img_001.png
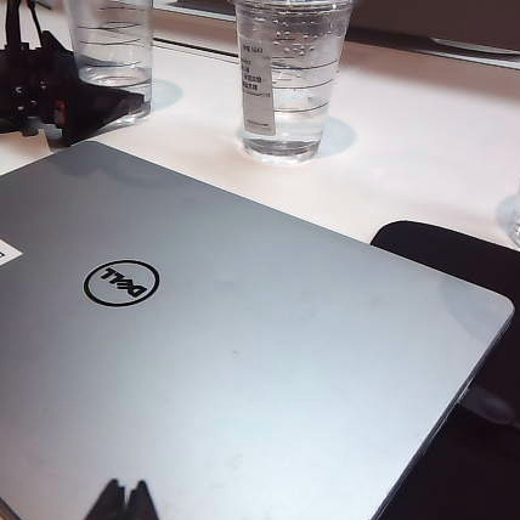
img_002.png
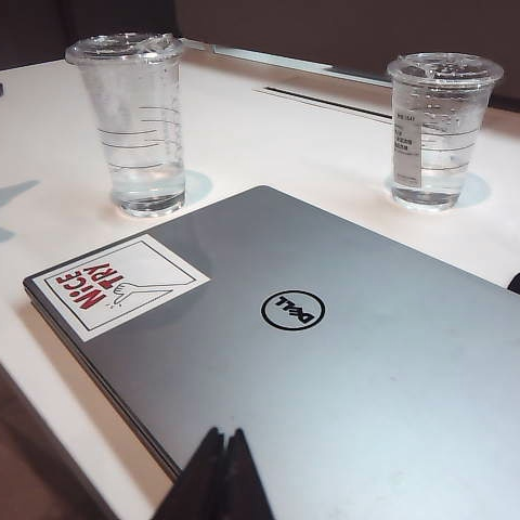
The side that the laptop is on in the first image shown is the left.
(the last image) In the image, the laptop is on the right.
